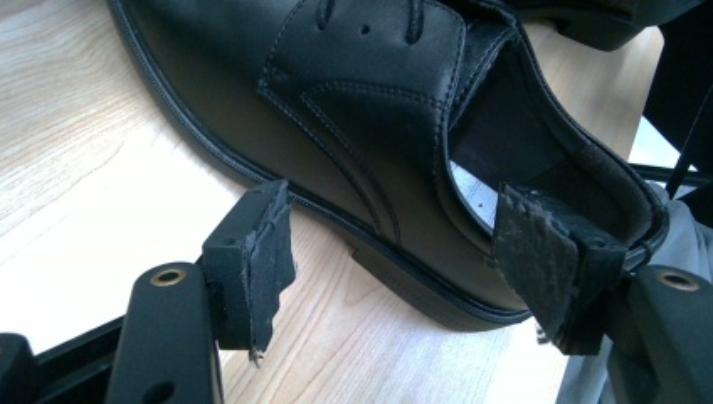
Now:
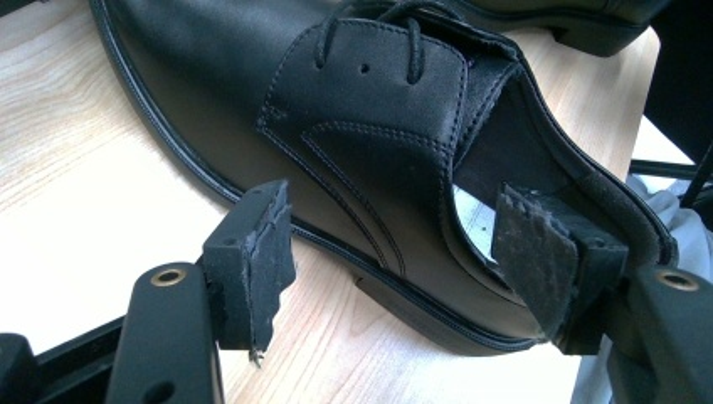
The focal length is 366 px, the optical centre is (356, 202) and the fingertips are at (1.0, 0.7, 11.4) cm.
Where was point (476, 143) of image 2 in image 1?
[474, 114]
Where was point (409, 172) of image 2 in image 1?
[406, 130]
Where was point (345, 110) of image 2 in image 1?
[345, 70]
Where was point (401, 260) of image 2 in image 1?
[396, 224]
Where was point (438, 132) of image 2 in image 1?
[434, 89]
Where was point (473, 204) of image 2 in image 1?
[471, 180]
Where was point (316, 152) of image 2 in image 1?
[315, 112]
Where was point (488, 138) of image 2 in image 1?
[486, 115]
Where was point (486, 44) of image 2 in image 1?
[485, 8]
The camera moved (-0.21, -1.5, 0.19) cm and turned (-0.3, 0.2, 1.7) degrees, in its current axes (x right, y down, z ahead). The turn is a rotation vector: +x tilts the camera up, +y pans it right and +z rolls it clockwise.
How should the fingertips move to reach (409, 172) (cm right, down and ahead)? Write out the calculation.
Same point in image 1: (406, 130)
Lens distortion: small
With the camera's turn undone = (406, 130) rotated by (0.3, -0.2, -1.7) degrees = (403, 127)
Disparity in y = 127 - 172 = -45 px
Pixels from centre = 127 - 202 = -75 px
Depth = (focal length × move down - pixels from centre × move ahead) / disparity = (366 × (-1.5) - (-75) × 0.19) / (-45) = (-549 - (-14.25)) / (-45) = -534.75 / (-45) = 11.9 cm
Right of the camera = (x - centre x) × depth / focal length = (409 - 356) × 11.9 / 366 = 1.7 cm
Down from the camera = (y - centre y) × depth / focal length = (172 - 202) × 11.9 / 366 = -1.0 cm
From the fingertips = (right, down, depth) - fingertips = (1.7, -1.0, 11.9) - (1.0, 0.7, 11.4) = (0.7, -1.7, 0.5) cm
Between the fingers? maybe
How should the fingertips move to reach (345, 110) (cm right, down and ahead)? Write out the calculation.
Same point in image 1: (345, 70)
Lens distortion: small
With the camera's turn undone = (345, 70) rotated by (0.3, -0.2, -1.7) degrees = (340, 68)
Disparity in y = 68 - 110 = -42 px
Pixels from centre = 68 - 202 = -134 px
Depth = (focal length × move down - pixels from centre × move ahead) / disparity = (366 × (-1.5) - (-134) × 0.19) / (-42) = (-549 - (-25.46)) / (-42) = -523.54 / (-42) = 12.5 cm
Right of the camera = (x - centre x) × depth / focal length = (345 - 356) × 12.5 / 366 = -0.4 cm
Down from the camera = (y - centre y) × depth / focal length = (110 - 202) × 12.5 / 366 = -3.1 cm
From the fingertips = (right, down, depth) - fingertips = (-0.4, -3.1, 12.5) - (1.0, 0.7, 11.4) = (-1.4, -3.8, 1.1) cm
Between the fingers? no
